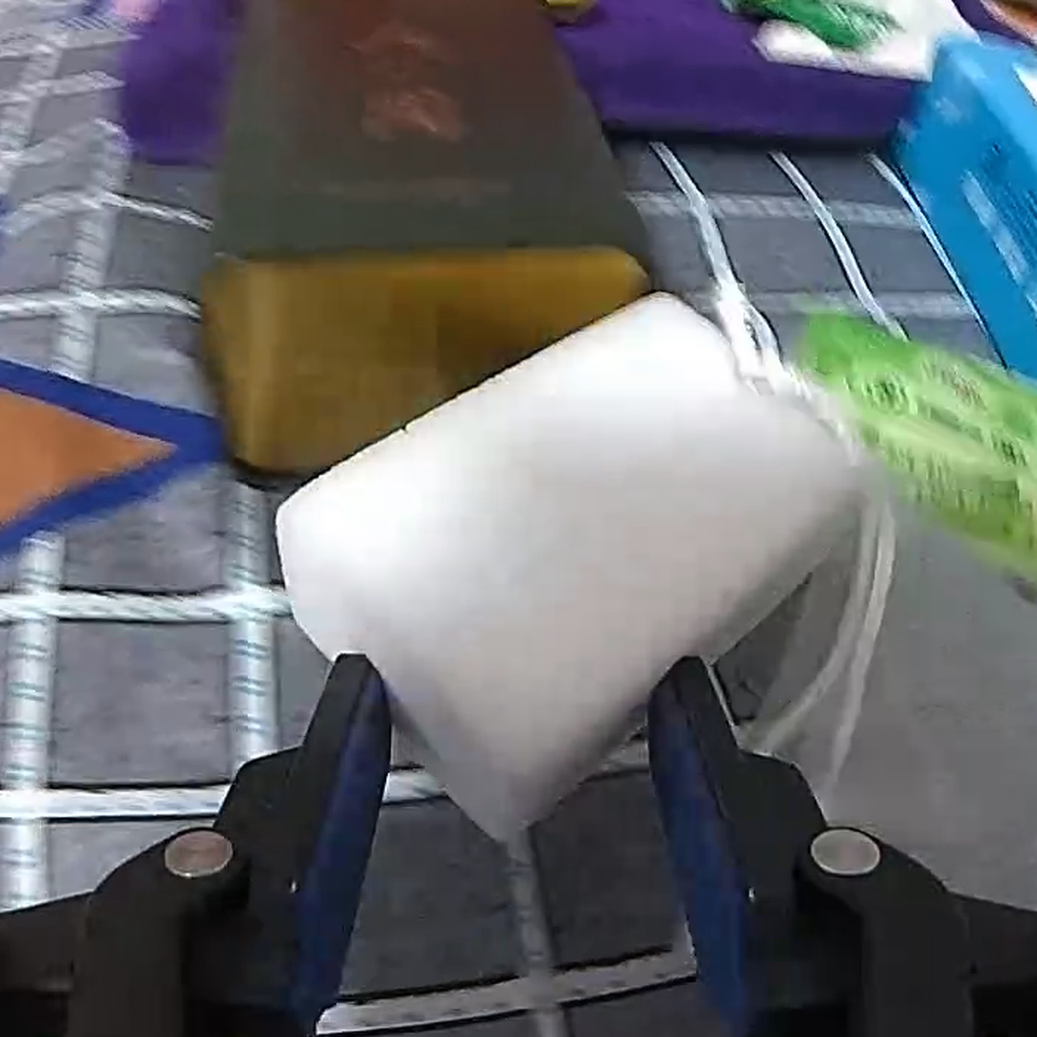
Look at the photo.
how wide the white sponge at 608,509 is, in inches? 1.9
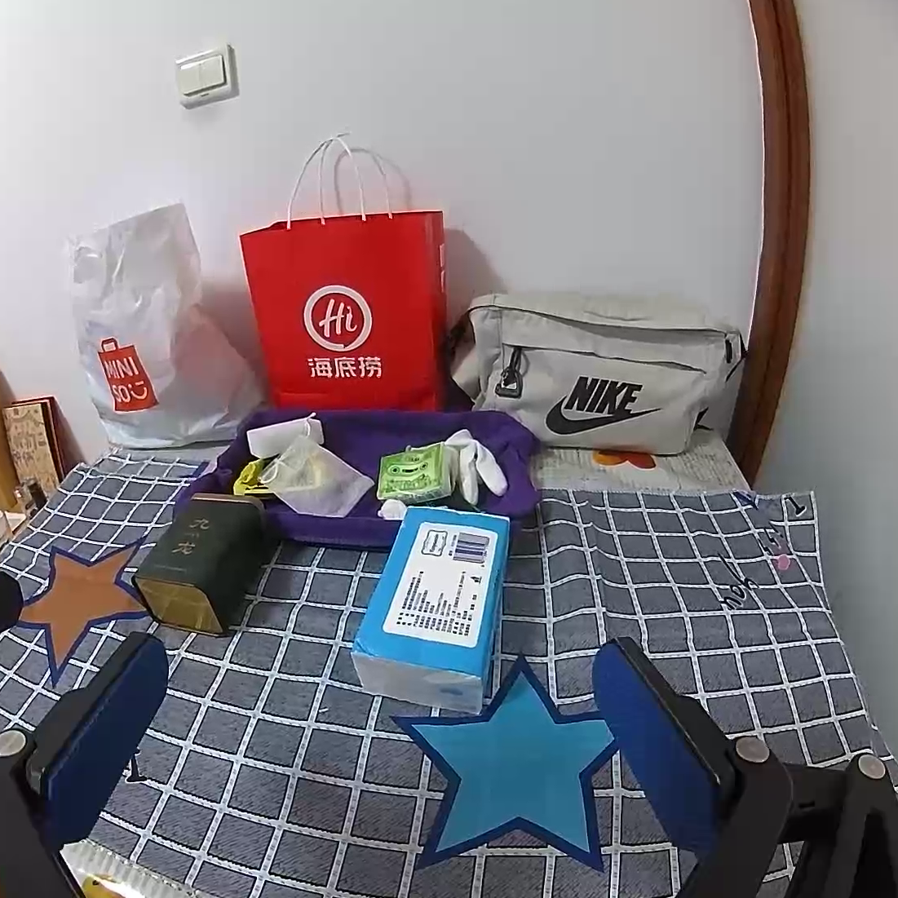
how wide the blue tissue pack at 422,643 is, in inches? 3.6
